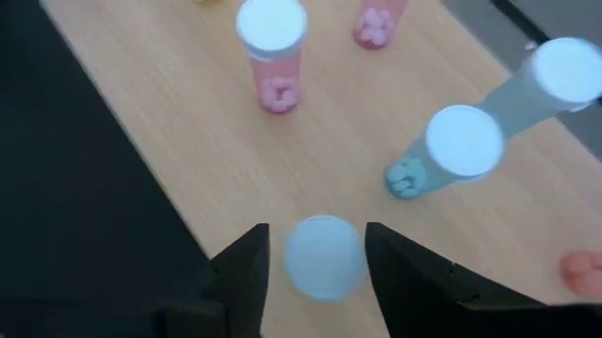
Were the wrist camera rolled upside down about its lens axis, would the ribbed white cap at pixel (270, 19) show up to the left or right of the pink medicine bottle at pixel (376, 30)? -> right
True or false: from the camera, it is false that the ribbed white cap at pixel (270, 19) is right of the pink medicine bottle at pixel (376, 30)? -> true
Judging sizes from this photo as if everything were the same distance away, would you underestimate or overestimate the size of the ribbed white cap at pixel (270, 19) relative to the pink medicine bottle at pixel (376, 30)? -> overestimate
